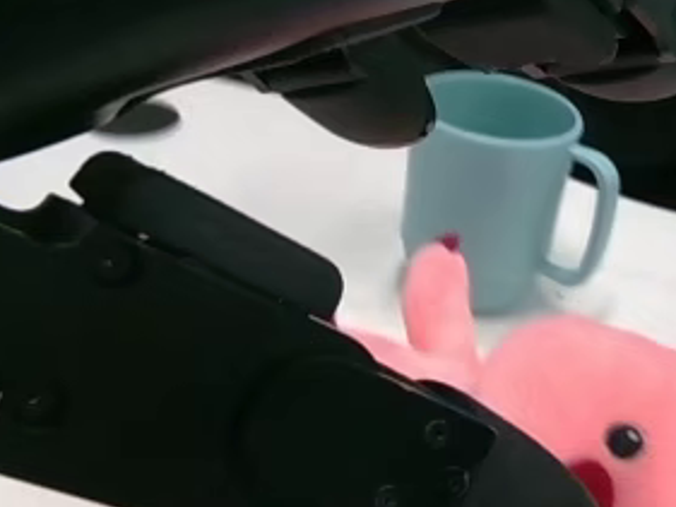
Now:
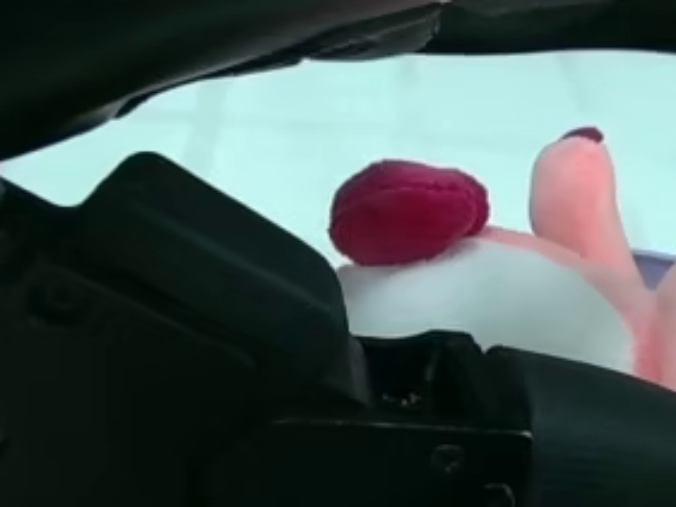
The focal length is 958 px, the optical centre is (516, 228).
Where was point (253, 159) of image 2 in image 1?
out of view
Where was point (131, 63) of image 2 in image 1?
on the gripper
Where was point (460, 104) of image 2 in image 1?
out of view
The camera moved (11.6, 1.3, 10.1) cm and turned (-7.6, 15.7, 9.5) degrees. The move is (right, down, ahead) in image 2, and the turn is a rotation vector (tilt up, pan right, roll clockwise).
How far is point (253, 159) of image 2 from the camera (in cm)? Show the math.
Match in image 1: out of view, so can't triangulate
Depth by eye: about 40.0 cm
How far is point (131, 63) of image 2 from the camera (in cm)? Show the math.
Match in image 1: it moves with the camera, so can't triangulate
Depth by eye: about 6.5 cm
